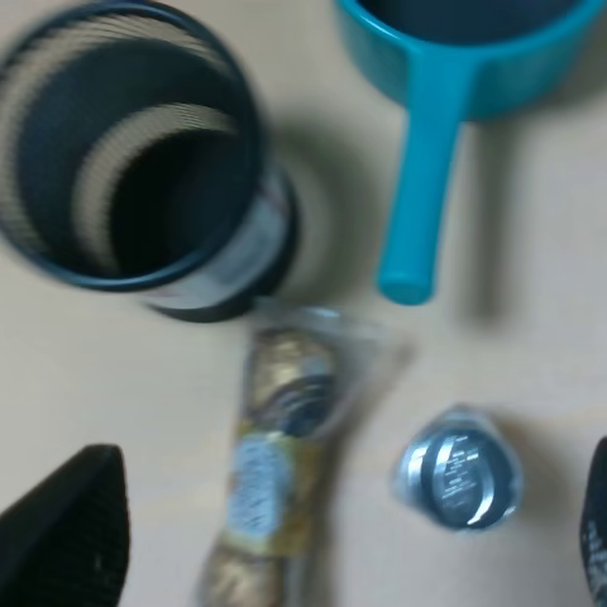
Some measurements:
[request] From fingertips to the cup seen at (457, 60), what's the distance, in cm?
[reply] 18.4 cm
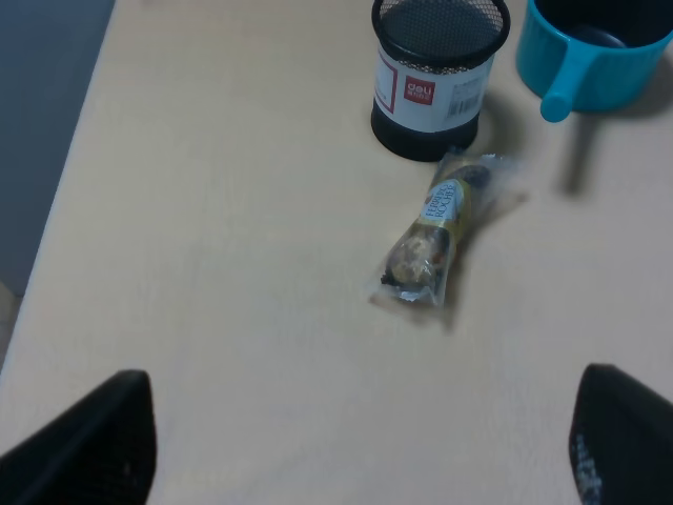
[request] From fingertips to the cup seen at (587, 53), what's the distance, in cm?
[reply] 38.4 cm
